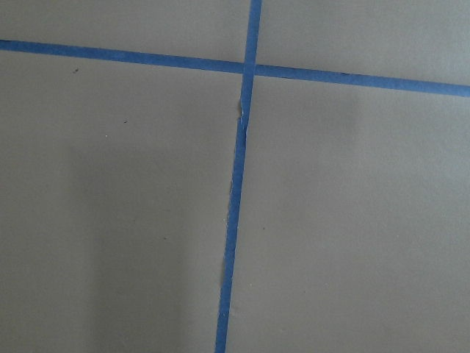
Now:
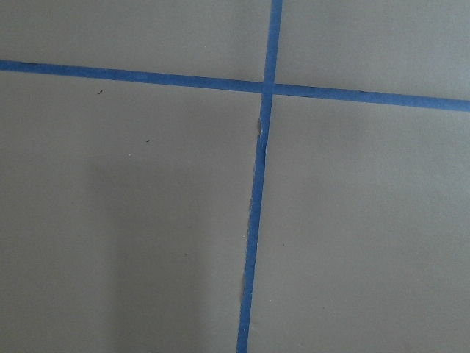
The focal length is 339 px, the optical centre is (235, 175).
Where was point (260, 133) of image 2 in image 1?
[240, 114]
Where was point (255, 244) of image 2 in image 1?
[236, 228]
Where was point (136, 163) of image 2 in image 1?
[113, 145]
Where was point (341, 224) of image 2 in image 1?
[322, 207]
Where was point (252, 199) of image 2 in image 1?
[232, 182]
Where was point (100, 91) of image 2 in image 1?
[77, 70]
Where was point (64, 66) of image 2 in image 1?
[38, 43]
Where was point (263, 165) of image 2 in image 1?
[244, 147]
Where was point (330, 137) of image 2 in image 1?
[312, 120]
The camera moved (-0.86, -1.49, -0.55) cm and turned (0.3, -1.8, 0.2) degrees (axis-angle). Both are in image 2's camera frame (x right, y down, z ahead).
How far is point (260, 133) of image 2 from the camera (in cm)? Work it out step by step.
Match in image 1: (240, 114)
Lens distortion: small
Corrected for the turn = (240, 114) rotated by (-0.3, 1.8, -0.2) degrees = (250, 116)
Parallax in y = 116 - 133 = -17 px
Pixels from centre = 116 - 175 = -59 px
Depth = (focal length * move down - pixels from centre * move ahead) / parallax = (339 * (-1.49) - (-59) * (-0.55)) / (-17) = (-505.11 - 32.45) / (-17) = -537.56 / (-17) = 31.6 cm
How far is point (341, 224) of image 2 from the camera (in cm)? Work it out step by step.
Match in image 1: (322, 207)
Lens distortion: small
Corrected for the turn = (322, 207) rotated by (-0.3, 1.8, -0.2) degrees = (334, 209)
Parallax in y = 209 - 224 = -15 px
Pixels from centre = 209 - 175 = 34 px
Depth = (focal length * move down - pixels from centre * move ahead) / parallax = (339 * (-1.49) - 34 * (-0.55)) / (-15) = (-505.11 - (-18.7)) / (-15) = -486.41 / (-15) = 32.4 cm
